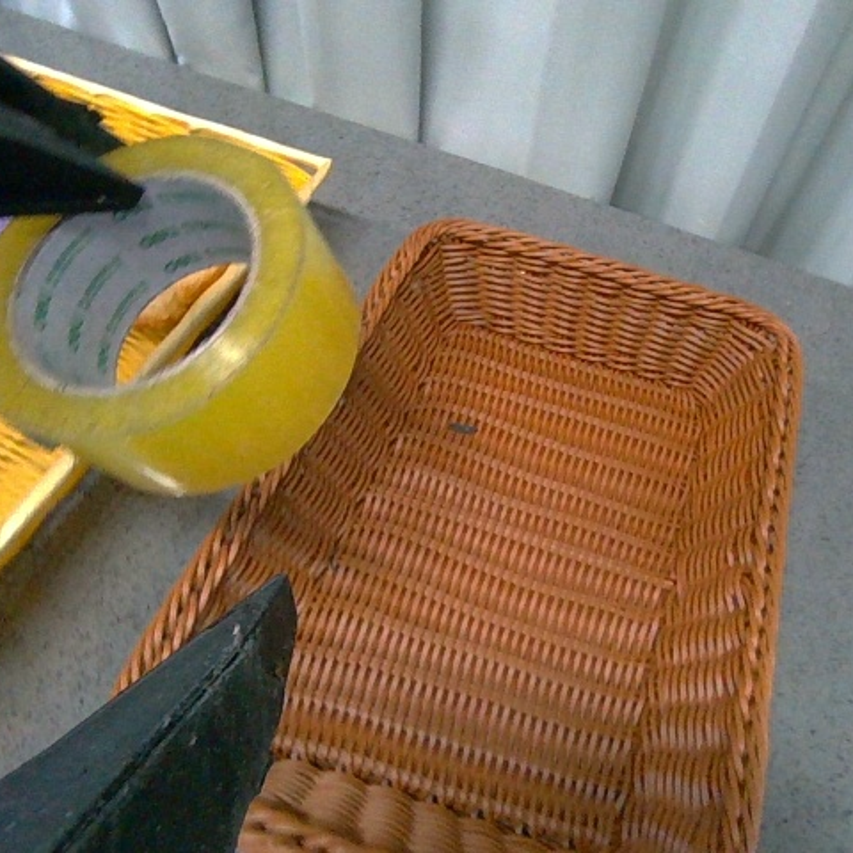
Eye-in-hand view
How far does the TCP still need to travel forward to reach the level of the brown basket located at <526, 532>? Reply in plain English. Answer: Looks like 224 mm.
How far apart are the fingertips and the tape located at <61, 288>? Reply in plain English. Answer: About 219 mm.
lateral offset of the brown basket located at <526, 532> from the gripper fingers? Reply in plain English. Answer: My estimate is 4 mm left.
